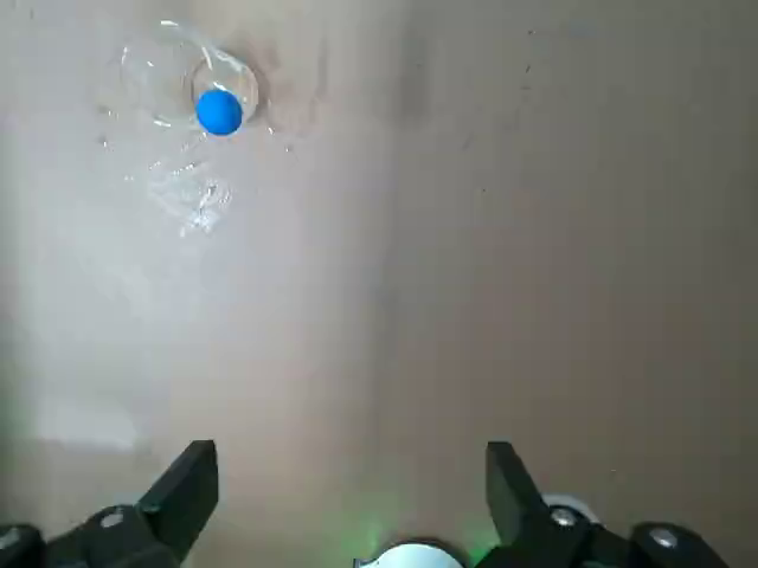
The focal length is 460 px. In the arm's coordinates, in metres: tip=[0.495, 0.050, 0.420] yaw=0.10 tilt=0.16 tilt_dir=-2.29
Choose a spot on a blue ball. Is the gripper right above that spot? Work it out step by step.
Blue ball: pixel (219, 113)
Where the gripper would land: (415, 253)
Error right in the image: about -0.141 m
Error up in the image: about 0.140 m
Image right, in the arm's axes = (cos(yaw), sin(yaw)) = (cos(0.10), sin(0.10)) = (0.995, 0.100)
Image up, in the arm's axes = (-sin(yaw), cos(yaw)) = (-0.100, 0.995)
Move = error right * image right + error up * image up = -0.141 * (0.995, 0.100) + 0.140 * (-0.100, 0.995) = (-0.154, 0.125) m
New position = tip + move = (0.495, 0.050) + (-0.154, 0.125) = (0.341, 0.175) m
Distance to move = sqrt((-0.154)^2 + 0.125^2) = 0.198 m
Lined up (within 0.02 m)? 0.198 >= 0.02, so no
